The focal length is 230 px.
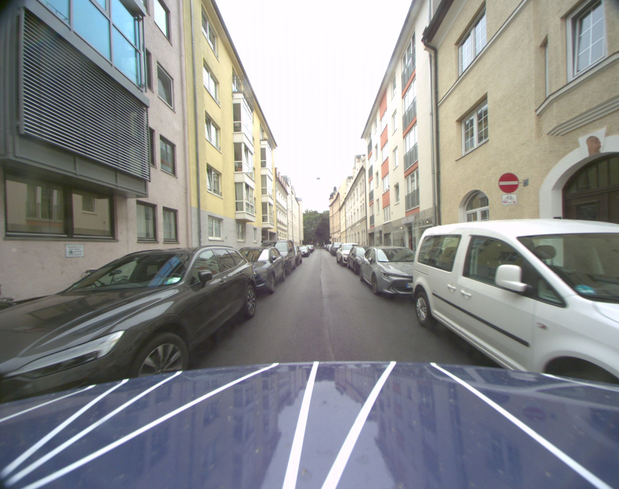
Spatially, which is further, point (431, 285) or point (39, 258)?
point (39, 258)

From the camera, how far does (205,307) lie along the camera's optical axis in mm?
3333

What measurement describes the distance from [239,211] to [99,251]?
10.0 metres

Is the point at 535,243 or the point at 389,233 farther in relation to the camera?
the point at 389,233

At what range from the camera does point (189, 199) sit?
10321 mm

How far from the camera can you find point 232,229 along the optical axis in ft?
49.6

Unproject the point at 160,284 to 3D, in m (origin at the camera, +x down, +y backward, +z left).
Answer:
(0.73, -4.22, 2.70)

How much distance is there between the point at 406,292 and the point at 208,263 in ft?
15.3

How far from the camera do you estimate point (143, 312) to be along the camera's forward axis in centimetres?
254

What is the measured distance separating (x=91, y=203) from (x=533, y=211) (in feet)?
39.5

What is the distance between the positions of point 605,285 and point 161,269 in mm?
5736

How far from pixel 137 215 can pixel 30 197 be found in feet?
9.36

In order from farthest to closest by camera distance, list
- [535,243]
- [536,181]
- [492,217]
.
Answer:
[492,217] > [536,181] > [535,243]

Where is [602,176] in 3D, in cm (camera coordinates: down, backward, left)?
(-171, -556, -743)

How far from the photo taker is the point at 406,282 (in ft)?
19.2

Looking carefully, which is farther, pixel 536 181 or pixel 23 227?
pixel 536 181

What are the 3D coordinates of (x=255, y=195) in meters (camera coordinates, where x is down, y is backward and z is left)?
(-4.37, -20.51, 4.78)

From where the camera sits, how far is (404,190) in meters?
15.5

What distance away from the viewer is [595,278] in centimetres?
261

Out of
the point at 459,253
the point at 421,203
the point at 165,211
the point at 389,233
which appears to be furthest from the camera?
the point at 389,233

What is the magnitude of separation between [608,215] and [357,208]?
31.4m

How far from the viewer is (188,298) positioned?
3.05 m

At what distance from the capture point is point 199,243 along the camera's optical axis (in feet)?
35.3
